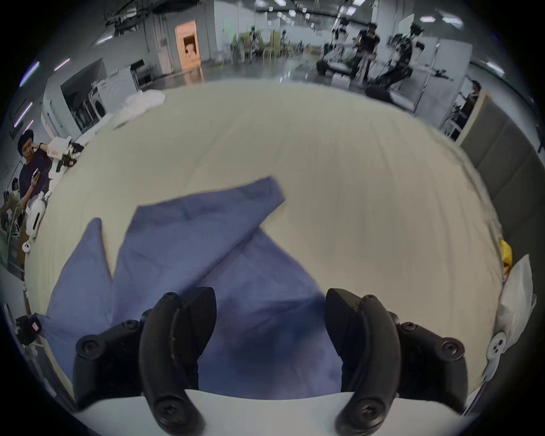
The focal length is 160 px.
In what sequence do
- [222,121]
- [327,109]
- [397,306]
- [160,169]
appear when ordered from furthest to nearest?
[327,109] → [222,121] → [160,169] → [397,306]

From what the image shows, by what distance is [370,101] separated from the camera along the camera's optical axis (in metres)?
0.401

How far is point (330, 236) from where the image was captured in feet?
0.496

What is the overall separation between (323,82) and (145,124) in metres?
3.069

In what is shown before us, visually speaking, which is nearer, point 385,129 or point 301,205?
point 301,205

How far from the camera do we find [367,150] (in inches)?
9.04

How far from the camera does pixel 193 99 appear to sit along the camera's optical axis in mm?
362

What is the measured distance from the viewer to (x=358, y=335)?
70mm

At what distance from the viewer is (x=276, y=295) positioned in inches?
5.97

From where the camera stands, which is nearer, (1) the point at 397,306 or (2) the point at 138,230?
(1) the point at 397,306

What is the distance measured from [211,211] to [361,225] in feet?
0.536

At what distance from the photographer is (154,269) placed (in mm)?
161

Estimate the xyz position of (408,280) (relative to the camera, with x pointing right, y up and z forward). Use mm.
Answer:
(147, -67, 125)

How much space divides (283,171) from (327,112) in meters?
0.231

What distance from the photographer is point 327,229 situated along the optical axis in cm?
15.5

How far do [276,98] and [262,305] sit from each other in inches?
17.18

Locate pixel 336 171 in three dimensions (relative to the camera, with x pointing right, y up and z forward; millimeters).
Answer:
(84, 62, 197)

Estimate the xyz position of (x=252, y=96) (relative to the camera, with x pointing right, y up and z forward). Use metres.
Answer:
(-0.053, 0.316, 0.341)

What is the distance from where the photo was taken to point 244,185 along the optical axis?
0.592ft

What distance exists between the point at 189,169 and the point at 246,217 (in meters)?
0.113

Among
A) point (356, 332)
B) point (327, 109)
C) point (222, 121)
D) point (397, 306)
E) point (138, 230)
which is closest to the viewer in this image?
point (356, 332)

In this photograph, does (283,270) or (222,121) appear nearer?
(283,270)

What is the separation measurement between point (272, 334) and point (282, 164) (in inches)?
7.82
